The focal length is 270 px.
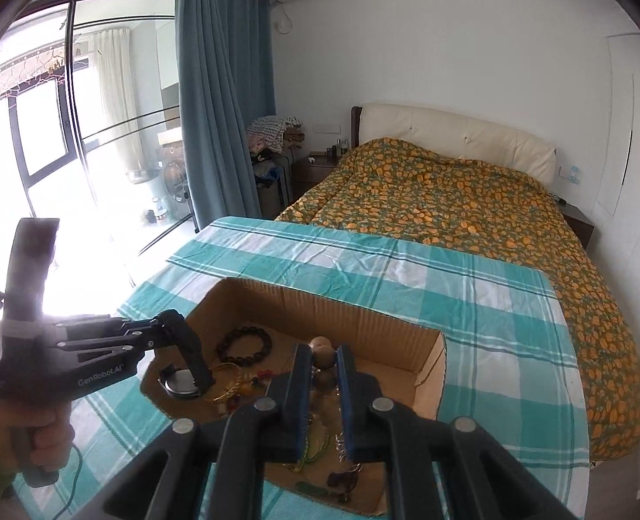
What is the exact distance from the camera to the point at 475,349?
0.335m

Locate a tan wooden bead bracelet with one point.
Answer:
[320, 344]

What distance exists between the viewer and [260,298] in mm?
355

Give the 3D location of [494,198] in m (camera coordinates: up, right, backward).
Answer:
(0.443, 1.176, -1.512)

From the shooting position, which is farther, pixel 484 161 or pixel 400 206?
pixel 484 161

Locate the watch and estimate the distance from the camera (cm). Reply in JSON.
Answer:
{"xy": [180, 383], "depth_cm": 18.5}

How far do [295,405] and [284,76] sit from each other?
275.3 centimetres

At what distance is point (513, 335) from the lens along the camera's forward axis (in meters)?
0.343

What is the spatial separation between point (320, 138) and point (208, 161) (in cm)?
116.9

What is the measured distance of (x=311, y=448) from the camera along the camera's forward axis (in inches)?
9.49

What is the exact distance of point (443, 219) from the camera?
1.291 metres

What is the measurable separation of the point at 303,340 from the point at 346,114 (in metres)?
2.269

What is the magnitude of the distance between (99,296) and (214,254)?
65.33 inches

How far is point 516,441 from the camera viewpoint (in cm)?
20.5

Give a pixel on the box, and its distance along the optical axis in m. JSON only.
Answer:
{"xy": [432, 363], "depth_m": 0.264}

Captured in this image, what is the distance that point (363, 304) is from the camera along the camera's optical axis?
43.1cm

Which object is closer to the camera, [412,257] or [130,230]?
[412,257]

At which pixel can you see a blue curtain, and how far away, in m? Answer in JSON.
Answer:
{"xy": [223, 110], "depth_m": 1.527}

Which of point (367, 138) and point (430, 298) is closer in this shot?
point (430, 298)

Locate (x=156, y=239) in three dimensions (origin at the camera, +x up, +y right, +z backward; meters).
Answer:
(0.177, -1.228, -1.746)

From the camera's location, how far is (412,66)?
165.5 cm
